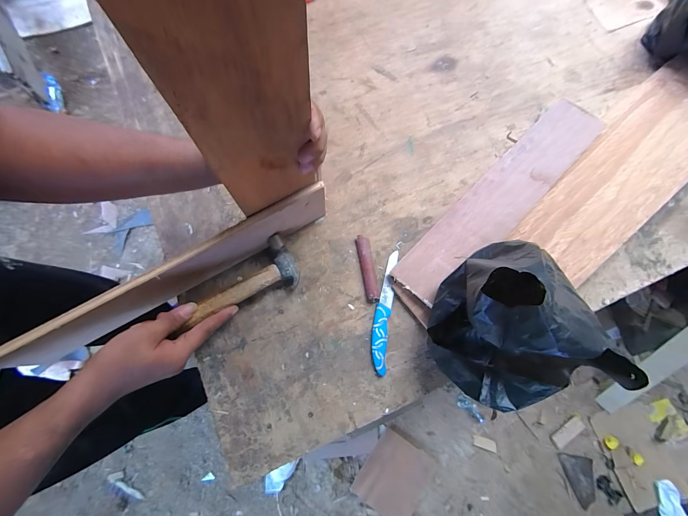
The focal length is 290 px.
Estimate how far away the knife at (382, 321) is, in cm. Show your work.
Opposite edges: (392, 252), (378, 376)
True size parallel to the image plane ~ 18.9 cm
Size in pixels = sqrt((392 - 378)**2 + (376 - 252)**2) = 125 px
Depth = focal length * true size / size in pixels = 290 * 18.9 / 125 = 43.8 cm
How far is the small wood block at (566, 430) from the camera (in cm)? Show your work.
Opposite edges: (553, 444), (581, 419)
True size parallel to the image plane ~ 14.6 cm
Size in pixels = sqrt((581 - 553)**2 + (444 - 419)**2) = 38 px
Depth = focal length * true size / size in pixels = 290 * 14.6 / 38 = 111.4 cm
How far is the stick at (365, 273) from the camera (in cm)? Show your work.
Opposite edges: (360, 235), (374, 303)
True size parallel to the image plane ~ 10.8 cm
Size in pixels = sqrt((374 - 360)**2 + (303 - 235)**2) = 69 px
Depth = focal length * true size / size in pixels = 290 * 10.8 / 69 = 45.4 cm
